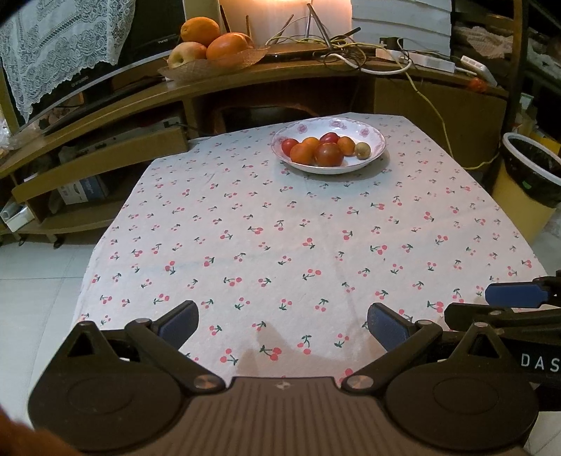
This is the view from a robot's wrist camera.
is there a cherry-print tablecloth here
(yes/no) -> Yes.
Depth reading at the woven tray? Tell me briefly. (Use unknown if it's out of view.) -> It's about 38.9 centimetres away.
